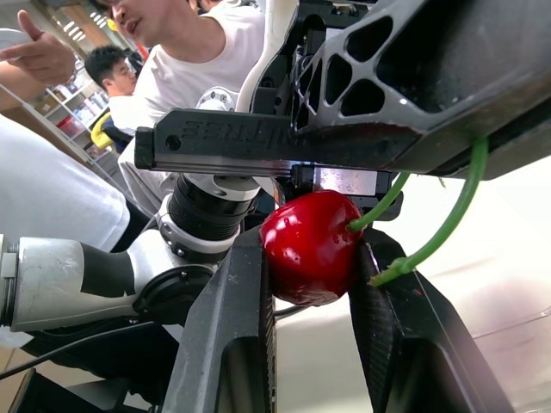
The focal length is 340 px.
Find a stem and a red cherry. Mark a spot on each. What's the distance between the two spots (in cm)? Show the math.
Stem: at (454, 216), depth ≈ 6.1 cm
Red cherry: at (306, 242), depth ≈ 7.5 cm
Offset in the image plane ≈ 2.6 cm
Depth offset = 7.5 - 6.1 = 1.4 cm
Total distance = sqrt(offset in the image plane^2 + depth offset^2) = sqrt(2.6^2 + 1.4^2) = 3.0 cm
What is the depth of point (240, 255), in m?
0.073
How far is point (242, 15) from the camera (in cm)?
82.0
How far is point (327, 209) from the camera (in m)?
0.079
